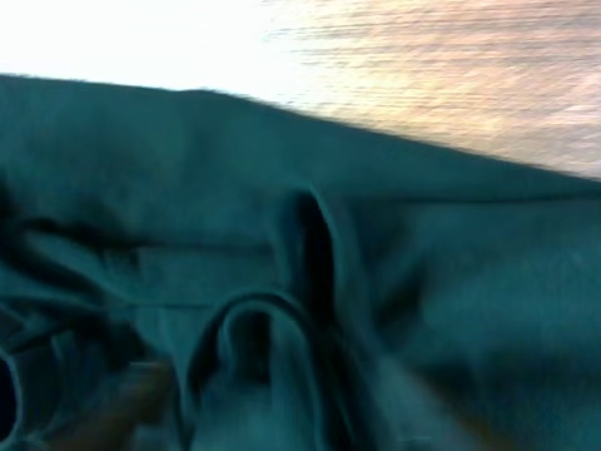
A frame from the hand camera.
Question: How far does the dark cloth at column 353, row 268 sit to either side of the jaws in mm?
Answer: right: 25

Question: Depth to the dark cloth, please. Report lengths in mm. Digits only.
Answer: 155

